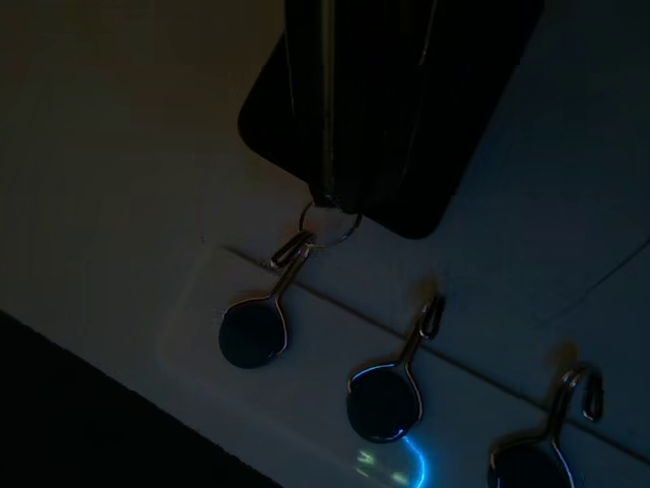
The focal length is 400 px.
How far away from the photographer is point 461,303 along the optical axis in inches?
6.08

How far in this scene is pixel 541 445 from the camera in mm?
145

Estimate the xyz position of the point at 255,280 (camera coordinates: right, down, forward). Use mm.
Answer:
(-30, 12, 171)

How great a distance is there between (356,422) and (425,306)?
0.173 ft

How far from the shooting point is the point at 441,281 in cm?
15.6

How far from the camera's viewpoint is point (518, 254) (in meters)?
0.152

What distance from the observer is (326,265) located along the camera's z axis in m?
0.164

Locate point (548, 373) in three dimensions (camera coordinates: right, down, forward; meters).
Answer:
(0.082, 0.045, 0.148)

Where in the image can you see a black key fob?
(406, 101)

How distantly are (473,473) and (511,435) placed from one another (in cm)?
2.0

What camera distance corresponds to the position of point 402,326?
158mm

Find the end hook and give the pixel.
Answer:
(288, 260)

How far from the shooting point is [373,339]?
0.522 ft

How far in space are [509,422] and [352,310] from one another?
0.071 metres

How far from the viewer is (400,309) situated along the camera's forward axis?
15.8cm

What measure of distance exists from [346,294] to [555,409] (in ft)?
0.286
